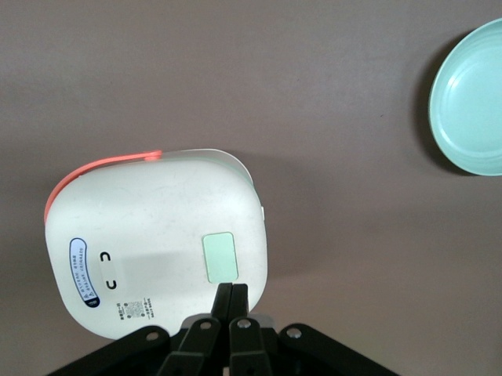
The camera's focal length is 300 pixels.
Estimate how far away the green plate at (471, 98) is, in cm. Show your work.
True size ≈ 16.7 cm
Edges: (464, 37), (464, 170)
Size in the image = 170 - 37 = 133 px
Depth = focal length × true size / size in the image = 300 × 16.7 / 133 = 37.7 cm
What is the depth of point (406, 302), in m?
0.47
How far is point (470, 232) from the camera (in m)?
0.45
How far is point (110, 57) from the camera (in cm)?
37.9
